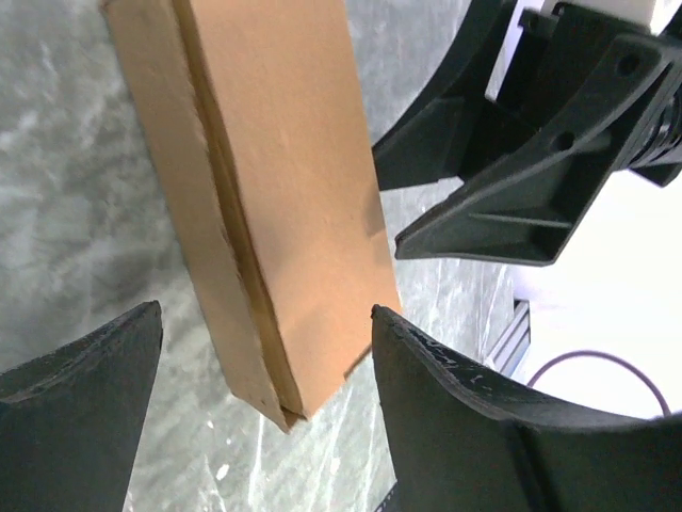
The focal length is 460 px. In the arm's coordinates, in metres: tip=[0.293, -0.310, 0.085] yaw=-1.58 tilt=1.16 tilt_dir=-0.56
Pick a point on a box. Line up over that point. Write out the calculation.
Box: pixel (240, 72)
Where the gripper would land: (142, 299)
Offset right in the image ≈ 0.000 m
Offset up in the image ≈ 0.082 m
Image right, in the arm's axes = (cos(yaw), sin(yaw)) = (cos(-1.58), sin(-1.58)) = (-0.009, -1.000)
Image up, in the arm's axes = (-sin(yaw), cos(yaw)) = (1.000, -0.009)
Move = offset right × image right + offset up × image up = 0.000 × (-0.009, -1.000) + 0.082 × (1.000, -0.009) = (0.082, -0.001) m
New position = tip + move = (0.293, -0.310) + (0.082, -0.001) = (0.375, -0.311) m
Length of the move = √(0.082² + (-0.001)²) = 0.082 m
Lined up already (within 0.02 m)? 0.082 ≥ 0.02, so no
